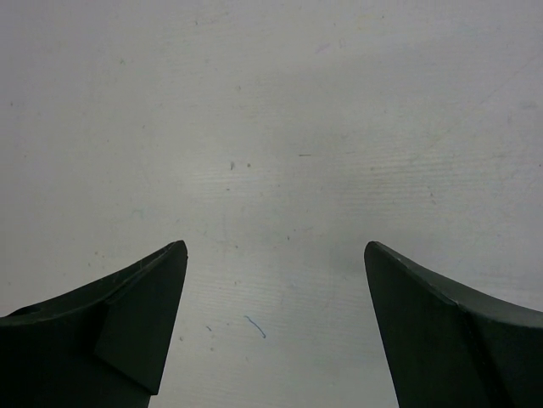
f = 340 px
Prompt: Find the distance between the point at (232, 307) and the camera. Use metres.
Response: 0.282

Prompt: From the camera, how far is the point at (499, 211) (metres)?
Response: 0.217

Prompt: distance from camera to the point at (426, 208) (metres)?
Response: 0.232

Prompt: How much farther than the point at (430, 342) is the point at (300, 319) from the camera (metres)?
Response: 0.175

